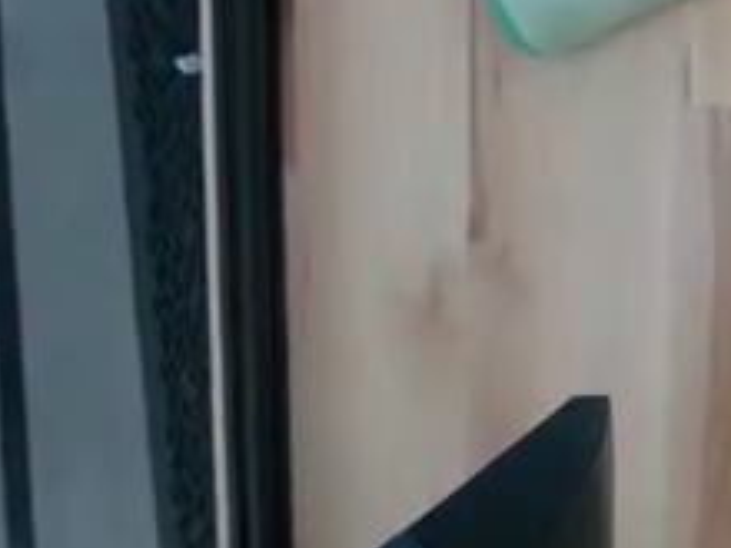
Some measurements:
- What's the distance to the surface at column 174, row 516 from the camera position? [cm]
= 97.6
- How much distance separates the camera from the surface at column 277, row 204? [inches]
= 19.4
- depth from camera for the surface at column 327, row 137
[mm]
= 475
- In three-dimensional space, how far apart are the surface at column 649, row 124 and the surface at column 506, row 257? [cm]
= 8.1
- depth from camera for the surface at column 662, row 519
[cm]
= 39.9
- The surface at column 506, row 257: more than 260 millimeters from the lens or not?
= Yep
